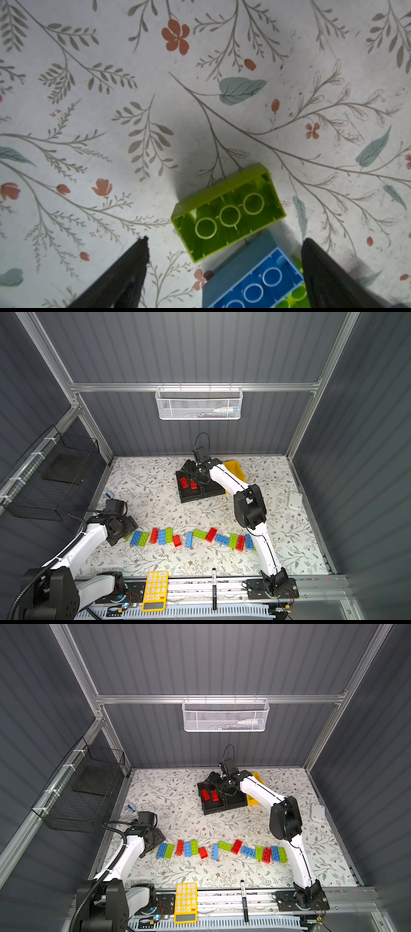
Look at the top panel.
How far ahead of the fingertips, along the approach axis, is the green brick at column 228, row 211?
0.024 m
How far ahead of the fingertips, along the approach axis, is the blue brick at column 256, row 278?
0.009 m
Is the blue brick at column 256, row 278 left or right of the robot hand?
Right
